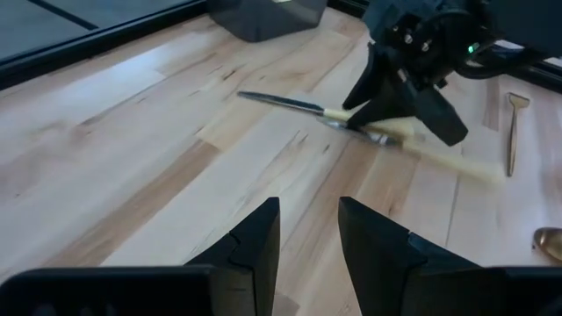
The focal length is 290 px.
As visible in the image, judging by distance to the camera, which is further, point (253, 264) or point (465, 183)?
point (465, 183)

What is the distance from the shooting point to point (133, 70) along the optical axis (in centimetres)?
34.7

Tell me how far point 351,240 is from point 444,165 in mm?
281

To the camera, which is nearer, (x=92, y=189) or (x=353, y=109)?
(x=92, y=189)

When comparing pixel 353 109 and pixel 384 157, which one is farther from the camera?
pixel 353 109

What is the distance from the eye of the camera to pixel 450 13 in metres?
0.241

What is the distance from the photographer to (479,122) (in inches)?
15.45

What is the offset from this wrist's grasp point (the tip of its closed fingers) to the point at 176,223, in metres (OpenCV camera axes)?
(-0.095, 0.030, 0.114)

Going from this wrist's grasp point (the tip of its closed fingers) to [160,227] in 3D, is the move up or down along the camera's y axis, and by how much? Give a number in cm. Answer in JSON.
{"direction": "down", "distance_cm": 3.3}

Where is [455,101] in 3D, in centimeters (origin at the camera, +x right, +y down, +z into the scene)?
(25.5, -8.8, 41.9)

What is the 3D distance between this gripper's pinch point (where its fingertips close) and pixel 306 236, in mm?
131

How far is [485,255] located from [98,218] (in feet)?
1.059

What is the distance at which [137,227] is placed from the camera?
216 millimetres

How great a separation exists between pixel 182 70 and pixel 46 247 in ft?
0.801

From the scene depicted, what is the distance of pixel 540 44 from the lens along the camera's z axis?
18.4 centimetres

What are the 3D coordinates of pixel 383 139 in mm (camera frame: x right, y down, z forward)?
(117, -26, 334)

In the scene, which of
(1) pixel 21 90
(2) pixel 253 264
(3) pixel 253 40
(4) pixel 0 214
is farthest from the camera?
(3) pixel 253 40

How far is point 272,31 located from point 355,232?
0.432m

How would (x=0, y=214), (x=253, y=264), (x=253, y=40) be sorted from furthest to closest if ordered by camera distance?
(x=253, y=40) → (x=0, y=214) → (x=253, y=264)

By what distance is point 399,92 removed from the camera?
0.938 ft

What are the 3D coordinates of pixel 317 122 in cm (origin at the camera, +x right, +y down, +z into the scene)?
(4.0, -4.5, 33.5)

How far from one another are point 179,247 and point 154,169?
0.264 ft

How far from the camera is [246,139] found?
0.299 meters

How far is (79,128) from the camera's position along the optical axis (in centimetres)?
27.2

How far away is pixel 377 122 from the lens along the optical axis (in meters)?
0.350

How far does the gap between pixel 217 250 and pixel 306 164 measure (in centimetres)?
22.6

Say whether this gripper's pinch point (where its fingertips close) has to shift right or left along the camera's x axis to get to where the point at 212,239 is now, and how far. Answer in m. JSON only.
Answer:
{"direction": "left", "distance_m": 0.065}
